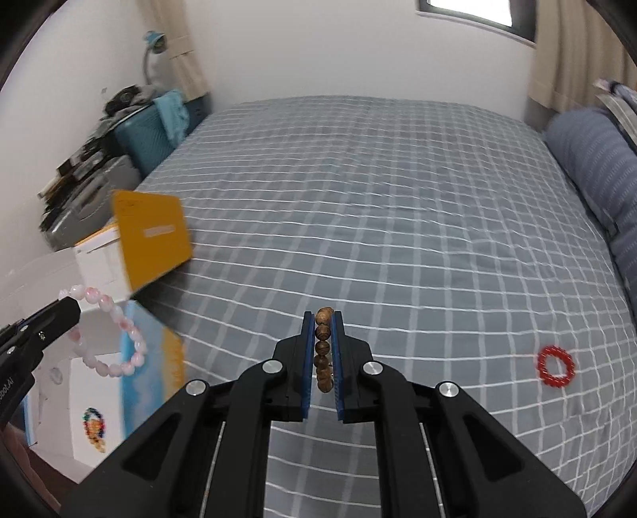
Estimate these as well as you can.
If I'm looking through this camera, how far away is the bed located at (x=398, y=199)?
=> 46.8 centimetres.
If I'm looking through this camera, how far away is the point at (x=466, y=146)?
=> 58.7 centimetres.
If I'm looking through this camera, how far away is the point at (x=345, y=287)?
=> 34.3 centimetres.
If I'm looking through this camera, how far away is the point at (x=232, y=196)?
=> 54.0 centimetres.
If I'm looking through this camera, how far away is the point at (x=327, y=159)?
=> 59.9 centimetres.
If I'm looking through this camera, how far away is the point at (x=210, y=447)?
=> 4.8 centimetres.
